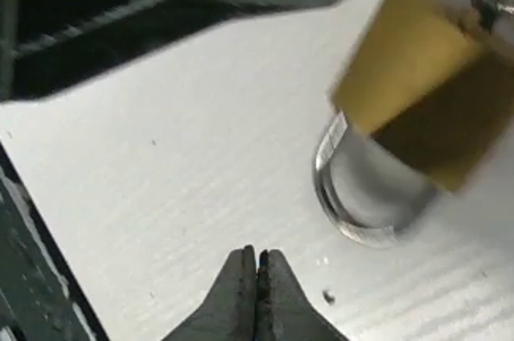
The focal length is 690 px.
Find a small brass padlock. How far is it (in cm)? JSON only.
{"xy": [437, 87], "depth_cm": 13.8}
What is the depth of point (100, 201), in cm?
22.7
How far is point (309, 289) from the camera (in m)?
0.188
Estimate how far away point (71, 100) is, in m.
0.223
